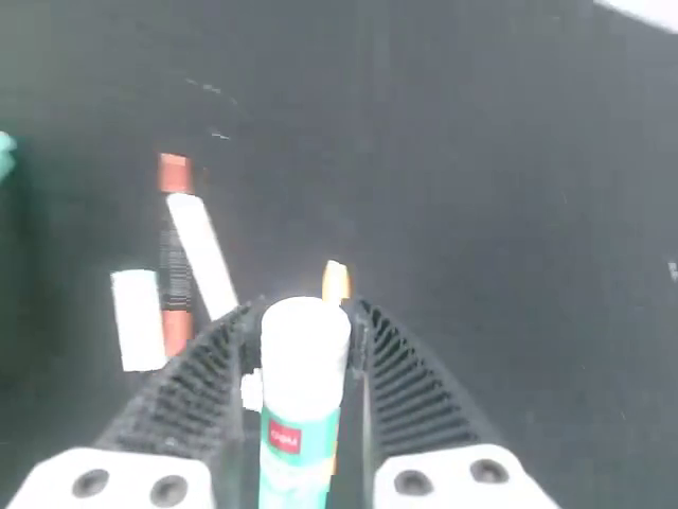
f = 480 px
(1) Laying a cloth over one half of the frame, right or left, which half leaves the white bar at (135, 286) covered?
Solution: Left.
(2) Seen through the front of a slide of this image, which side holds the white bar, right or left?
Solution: Left.
